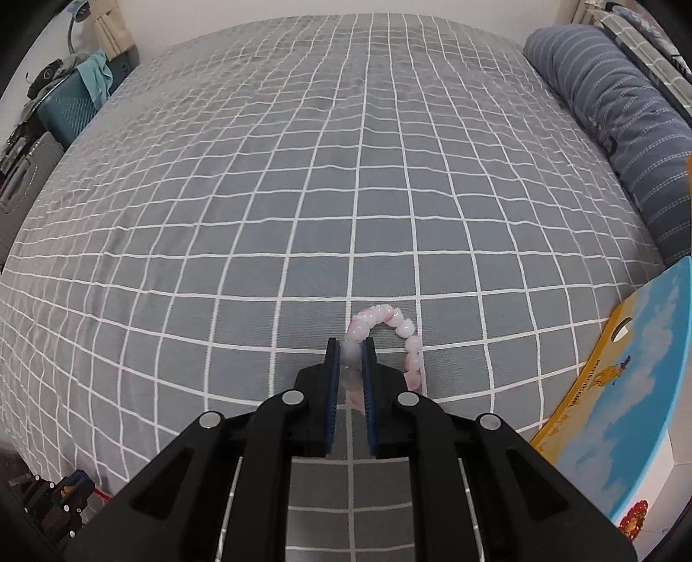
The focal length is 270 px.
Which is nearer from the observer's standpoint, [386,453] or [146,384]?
[386,453]

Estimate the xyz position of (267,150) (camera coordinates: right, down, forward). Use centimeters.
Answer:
(-10.1, -15.4, 27.4)

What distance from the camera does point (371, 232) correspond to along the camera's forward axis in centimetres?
21.6

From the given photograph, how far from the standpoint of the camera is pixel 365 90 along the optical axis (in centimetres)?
35.5

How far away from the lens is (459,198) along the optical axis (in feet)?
0.787

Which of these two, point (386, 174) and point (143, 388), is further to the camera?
point (386, 174)

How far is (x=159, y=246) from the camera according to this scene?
21.2cm

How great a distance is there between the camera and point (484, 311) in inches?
7.23

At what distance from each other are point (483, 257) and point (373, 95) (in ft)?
1.039

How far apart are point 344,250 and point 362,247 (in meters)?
0.014

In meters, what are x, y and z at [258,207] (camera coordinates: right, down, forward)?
(-0.088, -0.069, 0.230)

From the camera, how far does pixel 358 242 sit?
211 millimetres

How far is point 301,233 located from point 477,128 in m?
0.311

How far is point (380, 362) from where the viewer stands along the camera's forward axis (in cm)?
16.7

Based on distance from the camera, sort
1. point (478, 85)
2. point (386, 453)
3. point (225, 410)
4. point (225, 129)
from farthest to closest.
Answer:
point (478, 85) > point (225, 129) > point (225, 410) > point (386, 453)

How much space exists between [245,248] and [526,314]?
0.237 metres

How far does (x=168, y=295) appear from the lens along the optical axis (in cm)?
18.9
